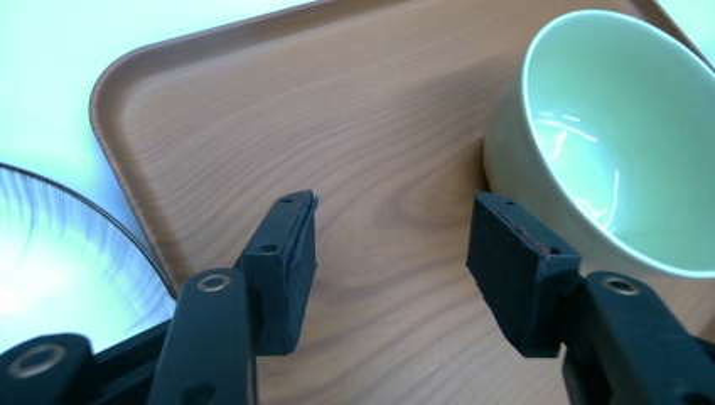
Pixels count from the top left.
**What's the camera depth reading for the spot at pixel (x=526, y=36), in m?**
0.245 meters

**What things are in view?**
A pale green bowl, a wood-grain tray, a clear dish and gripper jaws

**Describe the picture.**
Two dark gripper jaws are open over a brown wood-grain tray, with a pale green bowl on the right and a clear dish on the left.

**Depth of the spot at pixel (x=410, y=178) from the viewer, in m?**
0.187 meters

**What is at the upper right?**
It is a pale green bowl with a shiny inside.

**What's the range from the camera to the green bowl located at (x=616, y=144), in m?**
0.203 meters

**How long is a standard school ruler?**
About 30 centimetres

